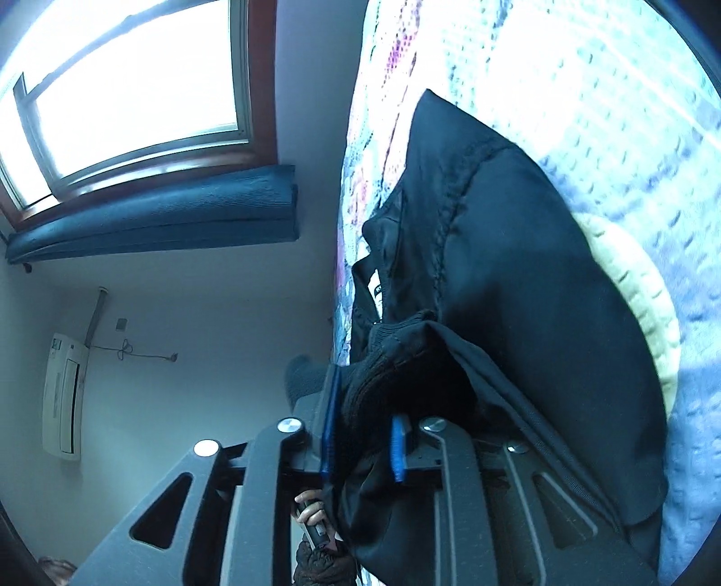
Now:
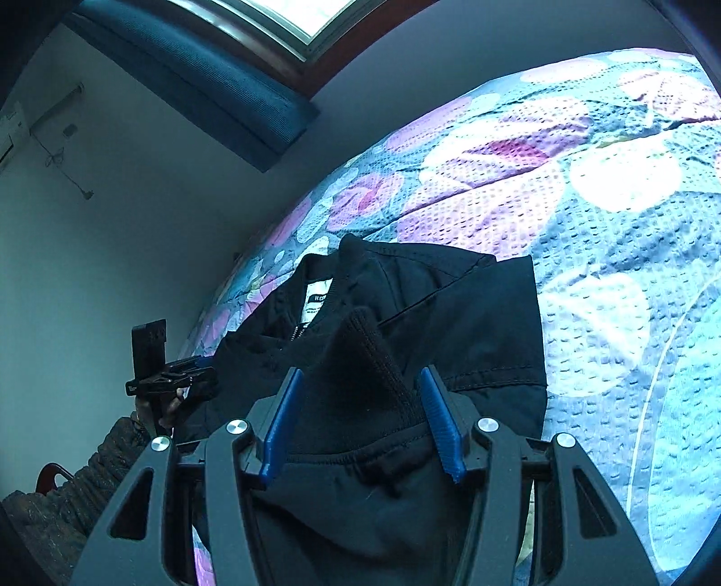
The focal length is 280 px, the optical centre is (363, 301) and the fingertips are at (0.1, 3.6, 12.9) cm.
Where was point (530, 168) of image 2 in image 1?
[416, 51]
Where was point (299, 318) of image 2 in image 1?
[376, 315]
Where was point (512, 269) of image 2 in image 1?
[428, 114]
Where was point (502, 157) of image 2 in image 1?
[399, 66]
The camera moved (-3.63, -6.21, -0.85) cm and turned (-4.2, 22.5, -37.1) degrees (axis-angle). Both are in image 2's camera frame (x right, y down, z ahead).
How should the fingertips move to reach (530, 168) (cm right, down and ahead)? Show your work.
Same point in image 1: (416, 51)
Lens distortion: too large to triangulate
Estimated depth: about 18.4 cm
Right of the camera: about 14.0 cm
Down from the camera: about -11.1 cm
From the fingertips = (right, down, depth) - fingertips = (14.0, -11.1, 18.4) - (0.1, 3.6, 12.9) = (13.9, -14.7, 5.5) cm
Is that point where the fingertips would close? no
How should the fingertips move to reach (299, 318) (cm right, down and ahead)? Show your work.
Same point in image 1: (376, 315)
Lens distortion: small
With the camera's turn undone = (376, 315) rotated by (4.2, -22.5, 37.1) degrees = (265, 265)
Parallax in y = 265 - 318 = -53 px
Pixels from centre = 265 - 301 = -36 px
Depth = (focal length * move down - pixels from centre * move ahead) / parallax = (280 * (-6.21) - (-36) * (-0.85)) / (-53) = (-1738.8 - 30.6) / (-53) = -1769.4 / (-53) = 33.4 cm
Right of the camera: about -7.8 cm
Down from the camera: about 2.1 cm
From the fingertips = (right, down, depth) - fingertips = (-7.8, 2.1, 33.4) - (0.1, 3.6, 12.9) = (-7.9, -1.5, 20.5) cm
Is that point where the fingertips would close? no
